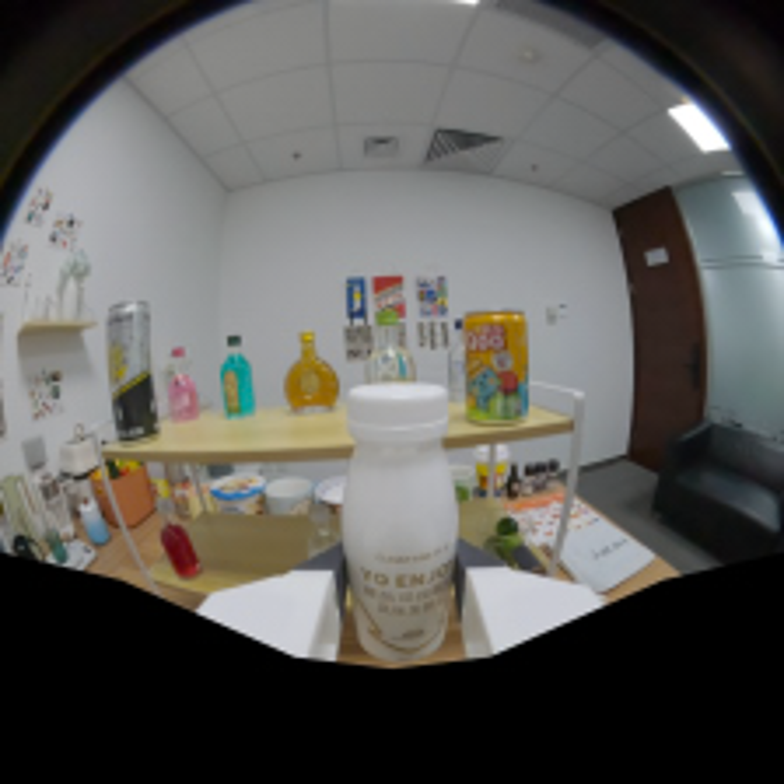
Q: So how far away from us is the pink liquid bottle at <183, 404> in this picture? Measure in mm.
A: ~327 millimeters.
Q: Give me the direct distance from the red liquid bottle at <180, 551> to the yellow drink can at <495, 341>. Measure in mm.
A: ~381 millimeters.
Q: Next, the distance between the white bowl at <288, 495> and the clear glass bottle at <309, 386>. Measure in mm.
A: ~459 millimeters.
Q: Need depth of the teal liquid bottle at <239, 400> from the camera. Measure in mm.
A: ~334 millimeters.
